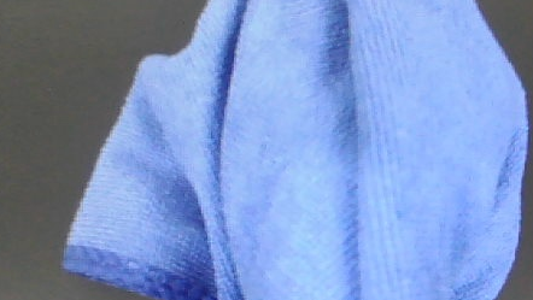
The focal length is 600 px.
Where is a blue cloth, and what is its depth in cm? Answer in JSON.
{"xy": [339, 199], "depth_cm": 9.5}
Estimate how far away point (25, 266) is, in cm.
14.4
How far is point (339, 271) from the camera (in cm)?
9.1
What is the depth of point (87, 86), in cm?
15.6
